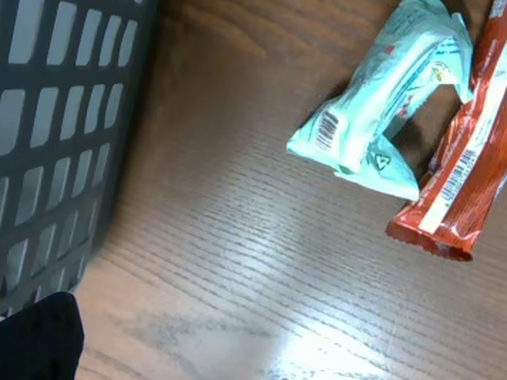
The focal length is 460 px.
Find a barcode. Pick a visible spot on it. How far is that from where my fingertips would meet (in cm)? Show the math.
Where the fingertips would meet: pixel (293, 322), depth ≈ 9.5 cm
Barcode: pixel (459, 174), depth ≈ 26.1 cm
Ahead = object depth - fingertip depth = 26.1 - 9.5 = 16.6 cm
Right of the fingertips ≈ 9.2 cm
Down from the fingertips ≈ -2.5 cm
Straight-line distance = √(ahead² + right² + down²) = √(16.6² + 9.2² + (-2.5)²) = 19.1 cm
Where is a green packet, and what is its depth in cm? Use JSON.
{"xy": [417, 57], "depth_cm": 23.9}
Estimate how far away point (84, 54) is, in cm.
21.1
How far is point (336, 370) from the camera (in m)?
0.321
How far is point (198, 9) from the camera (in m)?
0.300
